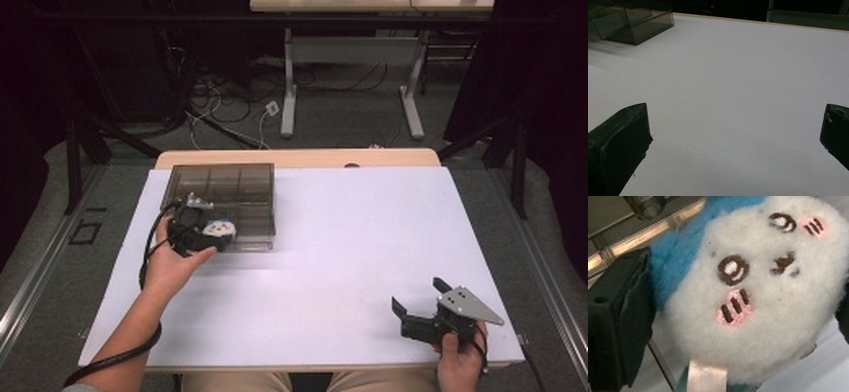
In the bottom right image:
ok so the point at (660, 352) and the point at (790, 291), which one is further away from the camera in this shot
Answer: The point at (660, 352).
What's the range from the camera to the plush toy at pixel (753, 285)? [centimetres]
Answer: 7.2 centimetres.
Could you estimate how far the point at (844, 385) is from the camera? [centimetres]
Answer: 15.8 centimetres.
